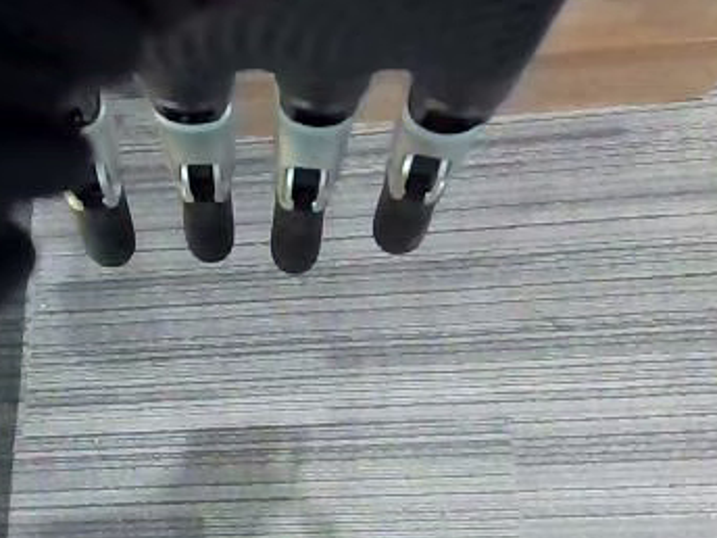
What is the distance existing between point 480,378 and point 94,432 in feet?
1.17

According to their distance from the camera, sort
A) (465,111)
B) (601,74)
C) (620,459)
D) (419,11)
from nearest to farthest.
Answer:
1. (419,11)
2. (465,111)
3. (620,459)
4. (601,74)

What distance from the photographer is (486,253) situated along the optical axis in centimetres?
64.4

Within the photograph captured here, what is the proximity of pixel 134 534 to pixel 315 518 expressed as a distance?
16.5 cm

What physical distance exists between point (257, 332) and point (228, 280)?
0.06 m

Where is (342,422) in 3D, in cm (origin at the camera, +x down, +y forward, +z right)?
(13.7, 58.4, -1.3)

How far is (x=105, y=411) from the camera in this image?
1.890 ft

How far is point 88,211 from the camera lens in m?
0.21

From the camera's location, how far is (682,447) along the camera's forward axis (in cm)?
59.1

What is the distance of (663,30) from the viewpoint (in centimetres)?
62.3

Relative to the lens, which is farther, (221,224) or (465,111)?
(221,224)

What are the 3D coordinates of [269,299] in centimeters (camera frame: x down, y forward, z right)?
(2.8, 62.0, -8.3)

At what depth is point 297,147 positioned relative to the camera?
0.554 ft

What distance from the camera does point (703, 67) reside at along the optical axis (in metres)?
0.68

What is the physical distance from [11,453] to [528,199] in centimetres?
54.0

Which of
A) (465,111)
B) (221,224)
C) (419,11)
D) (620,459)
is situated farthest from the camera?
(620,459)

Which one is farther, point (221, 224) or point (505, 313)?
point (505, 313)

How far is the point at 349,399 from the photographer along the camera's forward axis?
1.939 feet

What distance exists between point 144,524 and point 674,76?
2.047 feet

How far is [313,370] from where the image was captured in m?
0.60

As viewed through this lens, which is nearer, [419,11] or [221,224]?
[419,11]

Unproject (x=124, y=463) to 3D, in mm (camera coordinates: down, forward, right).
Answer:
(177, 561, -213)

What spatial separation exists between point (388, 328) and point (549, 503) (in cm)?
20.0
